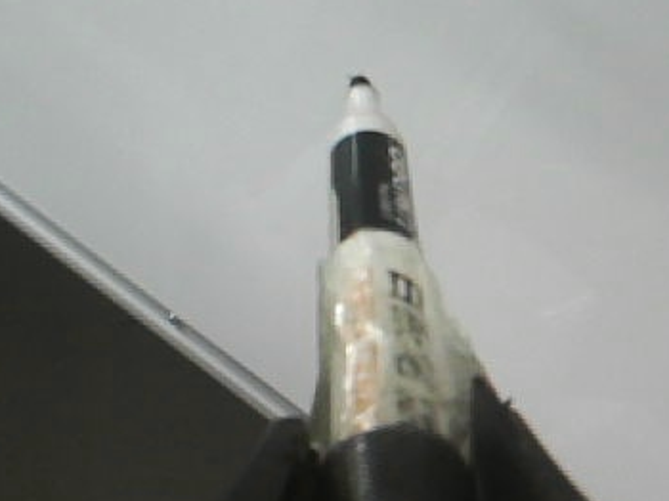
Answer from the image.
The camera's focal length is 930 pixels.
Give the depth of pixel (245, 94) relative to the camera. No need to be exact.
16 in
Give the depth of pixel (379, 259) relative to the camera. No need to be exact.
5 in
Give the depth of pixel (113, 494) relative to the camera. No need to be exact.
38 in
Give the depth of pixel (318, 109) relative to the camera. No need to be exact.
15 in
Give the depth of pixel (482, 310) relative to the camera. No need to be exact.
15 in
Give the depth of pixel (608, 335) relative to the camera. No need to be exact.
14 in
